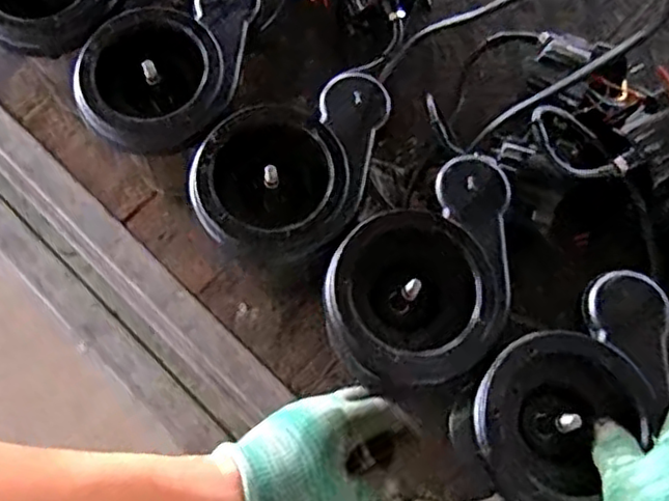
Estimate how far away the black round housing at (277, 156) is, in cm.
52.4
